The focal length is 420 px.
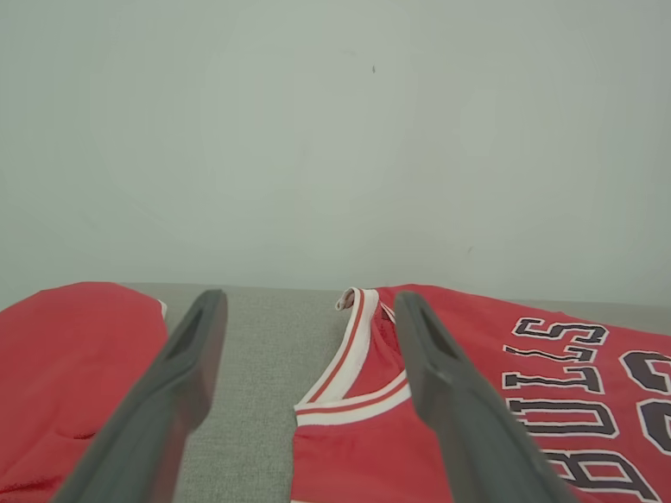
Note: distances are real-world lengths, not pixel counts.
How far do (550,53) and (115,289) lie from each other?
0.614 m

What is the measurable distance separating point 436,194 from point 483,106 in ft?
0.428

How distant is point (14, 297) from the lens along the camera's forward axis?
609mm

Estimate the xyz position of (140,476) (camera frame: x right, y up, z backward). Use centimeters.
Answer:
(-3.0, -3.4, -5.7)

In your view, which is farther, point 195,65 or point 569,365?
point 195,65

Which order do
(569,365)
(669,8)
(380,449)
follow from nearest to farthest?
(380,449), (569,365), (669,8)

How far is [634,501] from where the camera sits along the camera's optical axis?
0.215 metres

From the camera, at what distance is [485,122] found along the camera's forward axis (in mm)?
613

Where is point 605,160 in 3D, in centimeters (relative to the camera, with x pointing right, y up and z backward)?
(39.3, 13.2, -64.8)

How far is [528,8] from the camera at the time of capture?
573 millimetres

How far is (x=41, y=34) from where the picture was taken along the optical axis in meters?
0.508

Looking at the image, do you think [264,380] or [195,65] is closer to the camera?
[264,380]

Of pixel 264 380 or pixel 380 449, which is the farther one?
pixel 264 380

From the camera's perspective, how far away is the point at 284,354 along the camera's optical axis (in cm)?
34.1

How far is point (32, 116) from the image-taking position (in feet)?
1.755

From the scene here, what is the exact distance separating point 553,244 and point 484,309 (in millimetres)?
390

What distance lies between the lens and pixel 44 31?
0.509 metres

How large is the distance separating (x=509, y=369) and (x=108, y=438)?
294 mm

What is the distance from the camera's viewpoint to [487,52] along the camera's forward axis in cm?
58.5

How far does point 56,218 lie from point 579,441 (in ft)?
2.202

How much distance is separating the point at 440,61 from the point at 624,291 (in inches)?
19.29

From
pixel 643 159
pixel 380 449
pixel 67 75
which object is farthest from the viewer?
pixel 643 159

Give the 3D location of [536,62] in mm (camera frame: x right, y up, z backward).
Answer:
(266, 251, -596)
